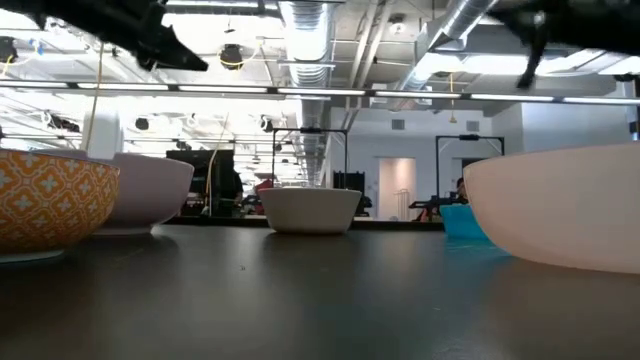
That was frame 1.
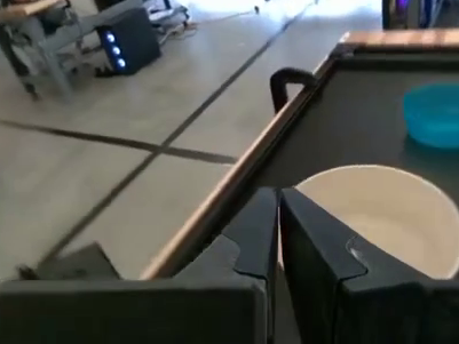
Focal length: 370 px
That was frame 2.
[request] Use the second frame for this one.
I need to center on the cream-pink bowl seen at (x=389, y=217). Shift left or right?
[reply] That's right.
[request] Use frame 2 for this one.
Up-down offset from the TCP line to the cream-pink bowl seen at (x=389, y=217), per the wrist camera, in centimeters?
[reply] About 16.8 centimeters down.
